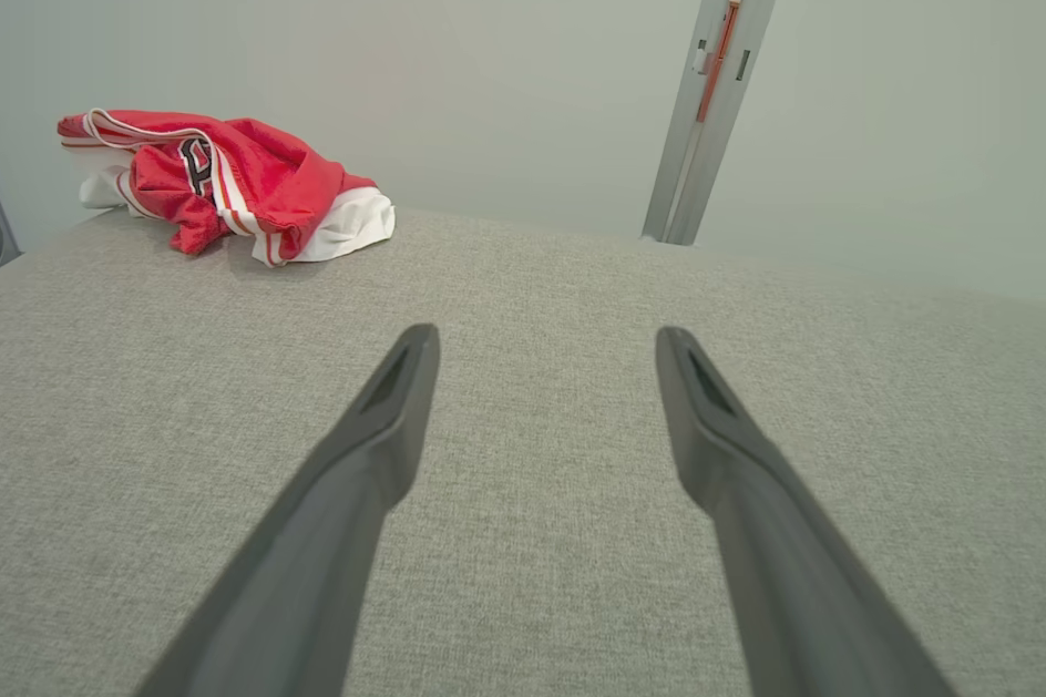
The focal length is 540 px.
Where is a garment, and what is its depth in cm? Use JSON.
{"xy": [207, 174], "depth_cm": 35.1}
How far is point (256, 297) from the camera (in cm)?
31.3
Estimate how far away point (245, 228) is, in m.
0.31
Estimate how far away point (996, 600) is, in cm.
20.7
